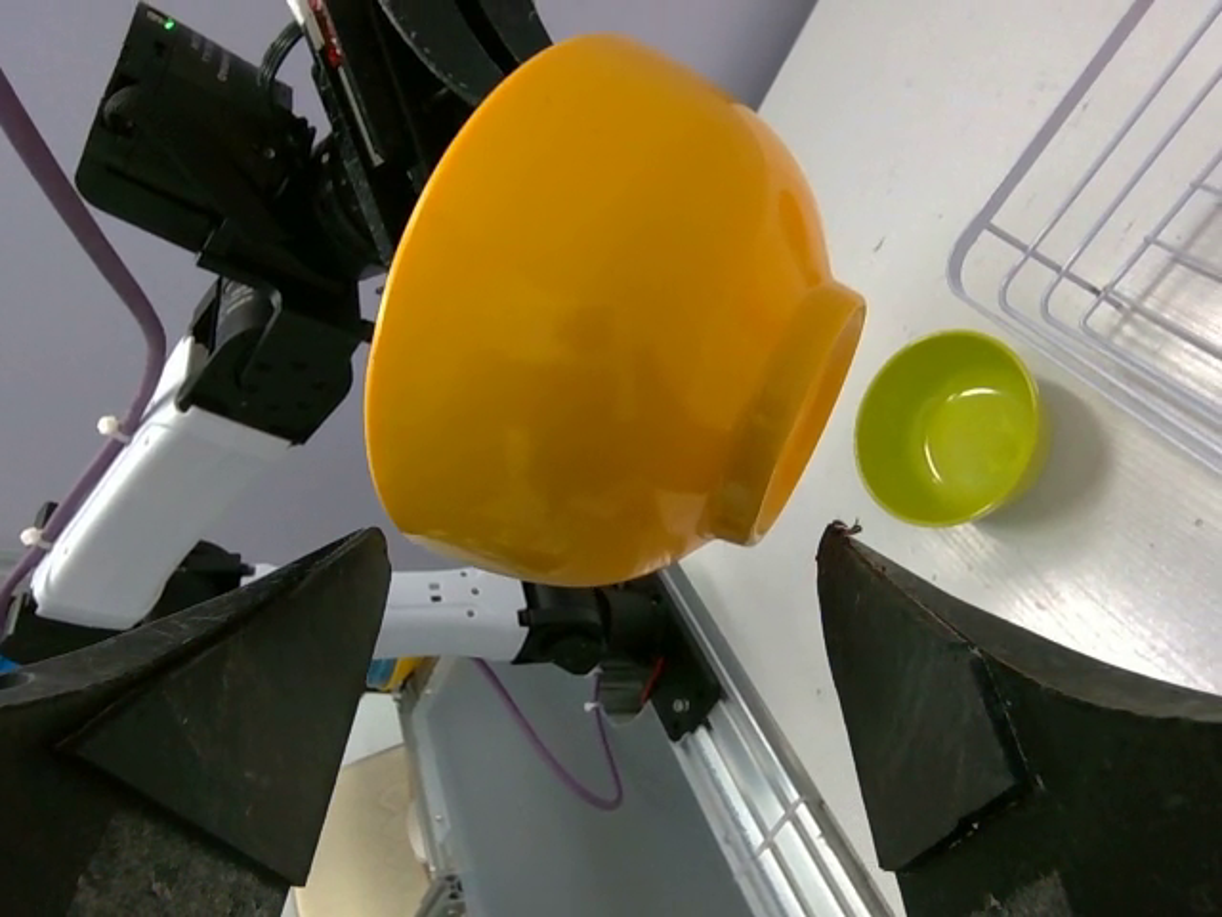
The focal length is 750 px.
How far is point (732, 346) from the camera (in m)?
0.116
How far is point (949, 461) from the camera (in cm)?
46.2
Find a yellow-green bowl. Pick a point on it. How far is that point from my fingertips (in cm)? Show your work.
Where the fingertips would meet: at (599, 547), depth ≈ 14.9 cm
Yellow-green bowl: at (949, 425), depth ≈ 46.5 cm
Ahead = object depth - fingertip depth = 46.5 - 14.9 = 31.6 cm
Right of the fingertips ≈ 20.6 cm
Down from the fingertips ≈ -3.7 cm
Distance = √(ahead² + right² + down²) = √(31.6² + 20.6² + (-3.7)²) = 37.9 cm
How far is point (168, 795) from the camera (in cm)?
8.1
